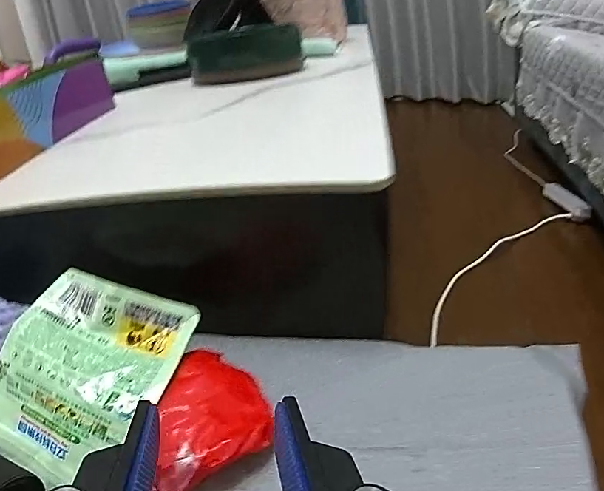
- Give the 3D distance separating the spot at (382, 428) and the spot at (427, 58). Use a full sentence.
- The vector from the spot at (382, 428) to the spot at (427, 58) has a length of 78.6 inches.
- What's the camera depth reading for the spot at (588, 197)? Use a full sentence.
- Seen from the camera, the spot at (588, 197) lies at a depth of 36.6 inches.
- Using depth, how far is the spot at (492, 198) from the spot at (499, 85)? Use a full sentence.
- Taking depth into account, the spot at (492, 198) and the spot at (499, 85) are 42.3 inches apart.
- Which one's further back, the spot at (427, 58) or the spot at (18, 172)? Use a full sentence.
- Ranking the spot at (427, 58) and the spot at (18, 172) by depth, the farther comes out as the spot at (427, 58).
